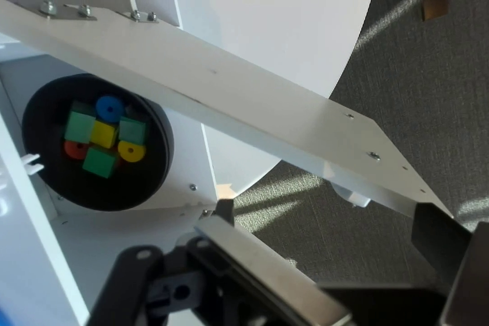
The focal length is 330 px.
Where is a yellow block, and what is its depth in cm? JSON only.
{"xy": [103, 134], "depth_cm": 42.8}
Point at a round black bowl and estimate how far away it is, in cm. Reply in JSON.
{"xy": [117, 193], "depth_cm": 43.6}
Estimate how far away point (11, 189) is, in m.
0.17
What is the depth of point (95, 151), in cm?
42.4
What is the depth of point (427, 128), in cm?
122.9
